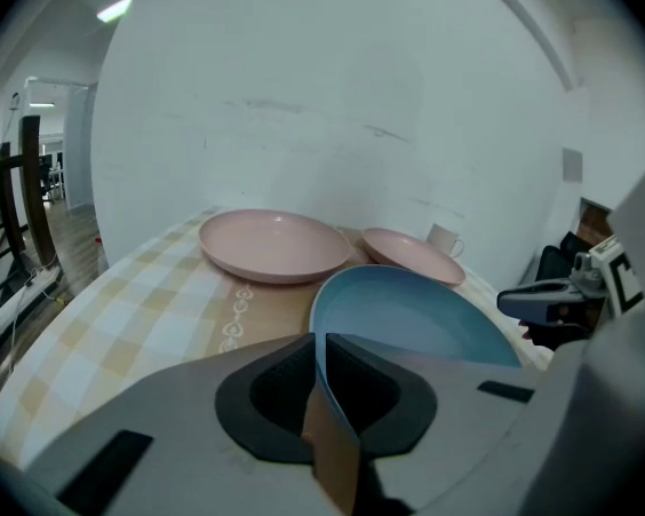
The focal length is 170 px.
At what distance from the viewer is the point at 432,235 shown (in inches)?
17.17

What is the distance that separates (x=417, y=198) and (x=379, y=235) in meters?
0.200

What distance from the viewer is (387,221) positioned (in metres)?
0.502

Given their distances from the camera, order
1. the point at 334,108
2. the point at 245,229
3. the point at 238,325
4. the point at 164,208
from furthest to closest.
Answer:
the point at 164,208 > the point at 334,108 > the point at 245,229 > the point at 238,325

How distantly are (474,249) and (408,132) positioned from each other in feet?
1.852

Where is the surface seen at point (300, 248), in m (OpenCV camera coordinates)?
(-0.040, -0.016, 0.307)

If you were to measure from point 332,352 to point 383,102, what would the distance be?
0.540 meters

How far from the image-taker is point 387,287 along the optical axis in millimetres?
223

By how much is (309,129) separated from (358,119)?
0.129m

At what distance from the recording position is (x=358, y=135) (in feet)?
1.245

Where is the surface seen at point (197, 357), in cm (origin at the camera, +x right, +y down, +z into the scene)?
(-9.9, 8.0, 10.8)

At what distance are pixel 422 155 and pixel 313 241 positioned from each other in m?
0.416

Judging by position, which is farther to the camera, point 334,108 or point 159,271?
point 334,108

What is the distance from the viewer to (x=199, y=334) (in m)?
0.126

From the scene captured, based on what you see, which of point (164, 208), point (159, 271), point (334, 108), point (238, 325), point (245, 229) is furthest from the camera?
point (164, 208)

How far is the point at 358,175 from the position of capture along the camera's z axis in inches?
16.93

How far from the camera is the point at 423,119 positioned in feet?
1.186

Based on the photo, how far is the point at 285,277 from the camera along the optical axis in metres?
0.189

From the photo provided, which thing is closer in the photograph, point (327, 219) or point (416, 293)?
point (416, 293)

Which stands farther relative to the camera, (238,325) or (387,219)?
(387,219)

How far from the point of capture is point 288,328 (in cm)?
16.0

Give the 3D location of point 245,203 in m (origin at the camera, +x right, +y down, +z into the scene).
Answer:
(-0.210, -0.149, 0.431)

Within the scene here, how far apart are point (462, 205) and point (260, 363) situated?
72.0 cm
